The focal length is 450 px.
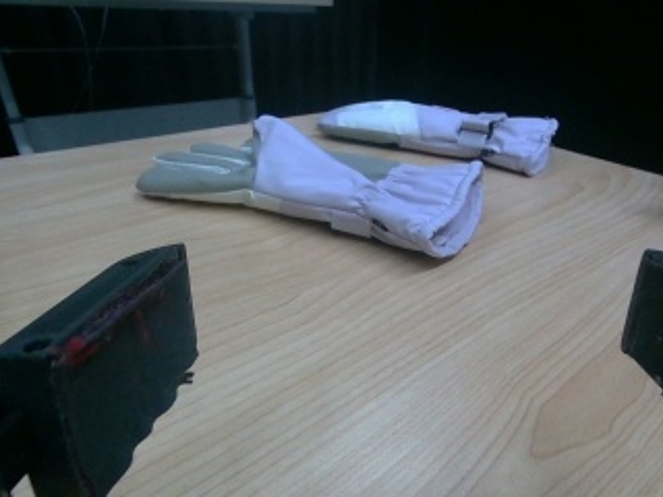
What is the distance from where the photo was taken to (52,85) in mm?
1588

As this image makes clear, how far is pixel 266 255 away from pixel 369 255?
62 mm

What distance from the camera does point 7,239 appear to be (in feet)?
0.949

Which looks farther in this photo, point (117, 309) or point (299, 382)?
point (299, 382)

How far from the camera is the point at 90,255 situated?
271mm

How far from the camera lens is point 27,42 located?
1511 millimetres

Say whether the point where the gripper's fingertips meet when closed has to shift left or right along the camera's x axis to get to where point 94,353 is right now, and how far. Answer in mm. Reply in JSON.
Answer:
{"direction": "left", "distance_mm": 52}

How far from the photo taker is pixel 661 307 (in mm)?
74

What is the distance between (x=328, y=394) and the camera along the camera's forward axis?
0.175 meters

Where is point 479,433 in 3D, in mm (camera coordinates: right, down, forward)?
(53, 67, 157)

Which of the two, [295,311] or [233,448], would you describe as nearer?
[233,448]

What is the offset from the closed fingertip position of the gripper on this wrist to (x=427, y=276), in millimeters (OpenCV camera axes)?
(36, 8, 138)

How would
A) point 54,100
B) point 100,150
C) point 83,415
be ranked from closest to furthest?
point 83,415, point 100,150, point 54,100

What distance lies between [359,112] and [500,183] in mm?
174

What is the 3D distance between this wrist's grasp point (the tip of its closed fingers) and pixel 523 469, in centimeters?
8.6

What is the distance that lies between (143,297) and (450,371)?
0.142 metres

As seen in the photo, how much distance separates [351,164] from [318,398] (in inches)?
8.73

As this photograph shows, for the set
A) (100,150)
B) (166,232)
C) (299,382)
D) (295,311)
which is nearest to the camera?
(299,382)

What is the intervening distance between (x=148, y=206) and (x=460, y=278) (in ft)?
0.746

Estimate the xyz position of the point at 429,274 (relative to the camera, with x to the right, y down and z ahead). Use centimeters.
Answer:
(5.6, 1.5, 25.2)

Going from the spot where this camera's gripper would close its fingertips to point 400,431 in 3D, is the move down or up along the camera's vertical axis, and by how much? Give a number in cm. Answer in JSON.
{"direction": "down", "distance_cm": 5.8}

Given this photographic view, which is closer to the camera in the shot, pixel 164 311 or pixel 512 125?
pixel 164 311

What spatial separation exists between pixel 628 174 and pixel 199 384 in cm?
42.0

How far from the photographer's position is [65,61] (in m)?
1.580

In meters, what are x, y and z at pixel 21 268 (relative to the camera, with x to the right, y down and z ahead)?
(-0.169, 0.011, 0.258)

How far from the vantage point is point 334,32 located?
1821mm

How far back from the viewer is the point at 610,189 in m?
0.368
